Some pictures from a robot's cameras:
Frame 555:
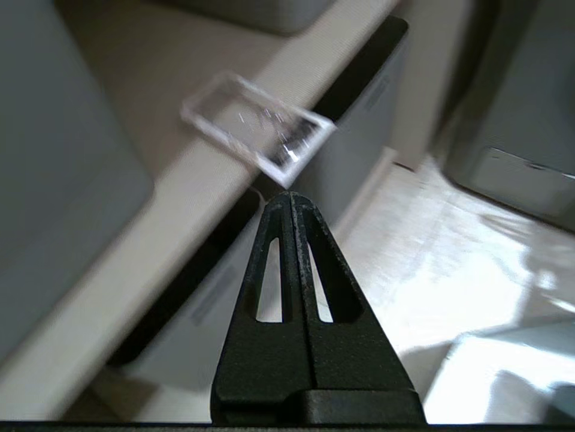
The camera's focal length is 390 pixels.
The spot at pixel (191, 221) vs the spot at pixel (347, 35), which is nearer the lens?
the spot at pixel (191, 221)

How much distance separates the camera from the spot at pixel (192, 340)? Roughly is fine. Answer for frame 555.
18 inches

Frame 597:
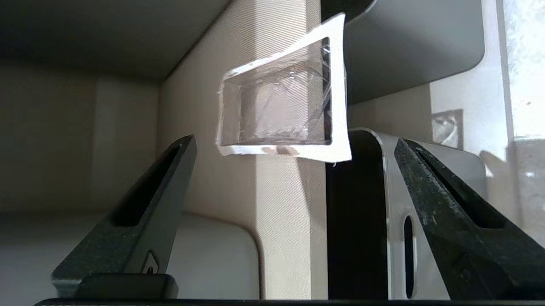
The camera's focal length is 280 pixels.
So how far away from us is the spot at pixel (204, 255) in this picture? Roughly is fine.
7 inches

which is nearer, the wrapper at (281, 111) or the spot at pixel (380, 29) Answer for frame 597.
the wrapper at (281, 111)

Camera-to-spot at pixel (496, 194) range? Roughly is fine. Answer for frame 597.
16 inches

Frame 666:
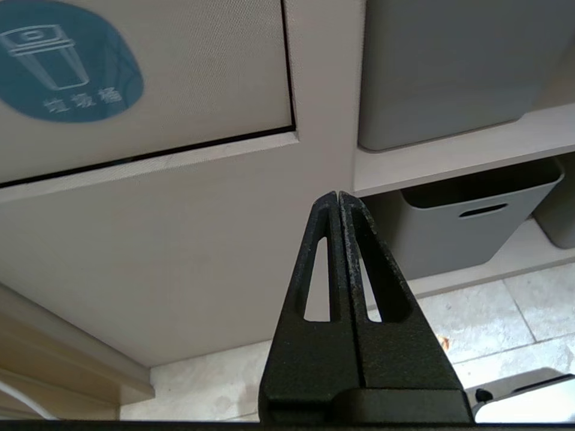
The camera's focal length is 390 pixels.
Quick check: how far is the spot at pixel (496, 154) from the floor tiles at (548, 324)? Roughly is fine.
19 inches

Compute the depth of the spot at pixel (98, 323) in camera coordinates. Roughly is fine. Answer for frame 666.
22 inches

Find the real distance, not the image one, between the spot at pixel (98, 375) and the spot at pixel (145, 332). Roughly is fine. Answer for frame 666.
3 inches

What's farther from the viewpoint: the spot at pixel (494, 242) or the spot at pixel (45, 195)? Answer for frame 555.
the spot at pixel (494, 242)

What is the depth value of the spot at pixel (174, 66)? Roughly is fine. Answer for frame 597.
17 inches

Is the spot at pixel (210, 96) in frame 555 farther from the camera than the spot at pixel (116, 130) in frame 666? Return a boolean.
true

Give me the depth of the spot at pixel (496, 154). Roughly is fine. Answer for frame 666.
18 inches

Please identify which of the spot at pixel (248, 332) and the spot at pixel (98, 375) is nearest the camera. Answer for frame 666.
the spot at pixel (98, 375)

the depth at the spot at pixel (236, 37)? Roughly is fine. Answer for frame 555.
18 inches

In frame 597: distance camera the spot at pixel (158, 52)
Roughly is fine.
15 inches

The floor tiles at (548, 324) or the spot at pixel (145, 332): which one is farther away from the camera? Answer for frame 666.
the floor tiles at (548, 324)

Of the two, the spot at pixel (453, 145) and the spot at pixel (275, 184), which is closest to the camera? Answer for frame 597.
the spot at pixel (275, 184)

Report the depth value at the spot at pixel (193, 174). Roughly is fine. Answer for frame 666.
14 inches

